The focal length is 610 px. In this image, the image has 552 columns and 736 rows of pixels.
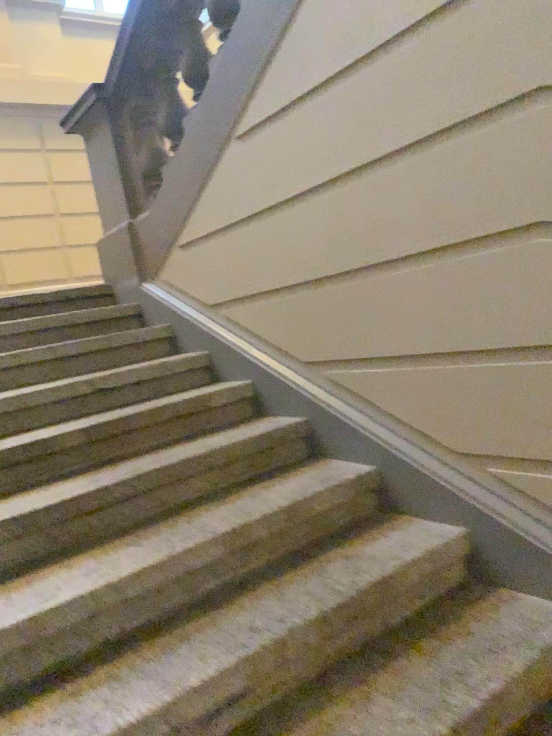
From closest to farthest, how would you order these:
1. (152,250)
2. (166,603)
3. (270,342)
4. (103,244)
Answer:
(166,603)
(270,342)
(152,250)
(103,244)

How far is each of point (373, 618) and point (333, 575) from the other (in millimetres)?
165

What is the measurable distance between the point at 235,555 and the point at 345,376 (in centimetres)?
77

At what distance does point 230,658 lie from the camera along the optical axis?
135 cm

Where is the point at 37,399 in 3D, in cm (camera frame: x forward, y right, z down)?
(241, -93, 16)

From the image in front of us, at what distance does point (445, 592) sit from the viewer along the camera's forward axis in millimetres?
1720

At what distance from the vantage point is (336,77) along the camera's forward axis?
1943mm

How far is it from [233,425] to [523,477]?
3.72 ft

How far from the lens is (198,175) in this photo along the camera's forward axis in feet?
9.06

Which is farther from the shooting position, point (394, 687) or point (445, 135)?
point (445, 135)

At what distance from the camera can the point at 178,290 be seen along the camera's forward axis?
3105 millimetres

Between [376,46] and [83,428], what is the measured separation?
1.57 metres

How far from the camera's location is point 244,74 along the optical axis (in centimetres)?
233

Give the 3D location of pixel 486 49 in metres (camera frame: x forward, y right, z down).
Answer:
(1.52, 0.52, -0.77)

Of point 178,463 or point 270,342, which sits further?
point 270,342

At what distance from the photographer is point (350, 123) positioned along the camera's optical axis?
1.93 metres

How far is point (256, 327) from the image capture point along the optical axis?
2.60 meters

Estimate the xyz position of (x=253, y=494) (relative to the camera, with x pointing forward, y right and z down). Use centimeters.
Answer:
(201, -7, 44)

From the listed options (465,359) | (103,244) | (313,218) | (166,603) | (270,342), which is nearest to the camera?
(166,603)

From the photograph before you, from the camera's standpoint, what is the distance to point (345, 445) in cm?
218

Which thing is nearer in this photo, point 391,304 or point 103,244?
point 391,304

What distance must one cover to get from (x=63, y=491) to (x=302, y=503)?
718mm

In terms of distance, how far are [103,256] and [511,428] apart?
2666 mm
